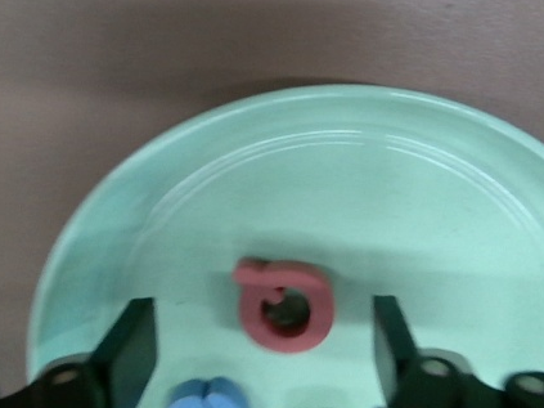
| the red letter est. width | 3 centimeters |
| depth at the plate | 15 centimeters |
